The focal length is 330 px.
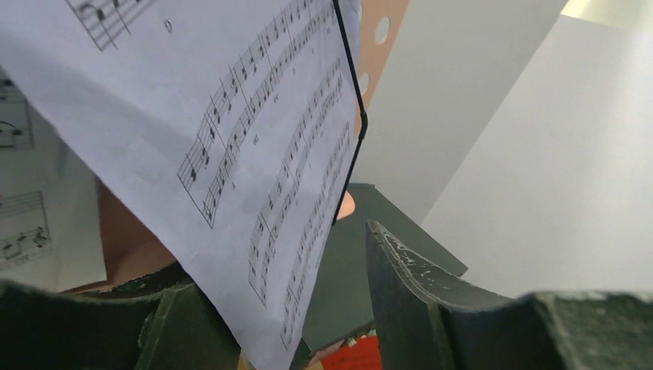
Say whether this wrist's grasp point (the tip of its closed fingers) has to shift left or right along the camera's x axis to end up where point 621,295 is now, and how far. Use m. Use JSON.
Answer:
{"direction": "right", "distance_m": 0.036}

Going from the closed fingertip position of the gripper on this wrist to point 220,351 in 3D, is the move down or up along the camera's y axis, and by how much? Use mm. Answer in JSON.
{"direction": "down", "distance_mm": 30}

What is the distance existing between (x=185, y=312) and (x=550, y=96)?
0.972 metres

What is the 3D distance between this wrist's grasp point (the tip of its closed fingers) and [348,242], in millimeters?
384

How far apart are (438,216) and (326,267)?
0.659 meters

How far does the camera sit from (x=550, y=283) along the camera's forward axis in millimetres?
755

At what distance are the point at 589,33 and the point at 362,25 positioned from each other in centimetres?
83.2

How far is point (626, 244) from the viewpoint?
663mm

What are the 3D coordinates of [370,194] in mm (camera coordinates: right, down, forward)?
(98, 17, 740)

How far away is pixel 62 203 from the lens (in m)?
0.121

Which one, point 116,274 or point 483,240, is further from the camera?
point 483,240

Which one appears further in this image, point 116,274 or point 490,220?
point 490,220

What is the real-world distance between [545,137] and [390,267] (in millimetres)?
896

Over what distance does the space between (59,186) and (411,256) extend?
12.4 cm

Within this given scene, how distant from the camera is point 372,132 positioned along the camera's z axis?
703mm

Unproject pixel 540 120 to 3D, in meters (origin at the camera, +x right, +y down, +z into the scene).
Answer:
(0.534, -0.165, 0.820)

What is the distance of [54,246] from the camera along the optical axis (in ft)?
0.409

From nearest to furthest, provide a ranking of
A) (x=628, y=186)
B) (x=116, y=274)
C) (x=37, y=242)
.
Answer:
(x=37, y=242)
(x=116, y=274)
(x=628, y=186)

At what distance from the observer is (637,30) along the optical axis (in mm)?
700

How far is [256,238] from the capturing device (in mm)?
137

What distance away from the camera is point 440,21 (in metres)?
0.620

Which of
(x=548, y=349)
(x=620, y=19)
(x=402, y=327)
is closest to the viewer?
(x=548, y=349)

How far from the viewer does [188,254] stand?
0.312 feet

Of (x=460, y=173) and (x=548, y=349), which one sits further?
(x=460, y=173)

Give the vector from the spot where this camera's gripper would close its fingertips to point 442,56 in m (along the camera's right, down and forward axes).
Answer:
(0.245, -0.285, 0.529)

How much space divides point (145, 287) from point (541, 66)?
1017 mm

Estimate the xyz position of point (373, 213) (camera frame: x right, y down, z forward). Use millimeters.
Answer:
(96, 52, 665)
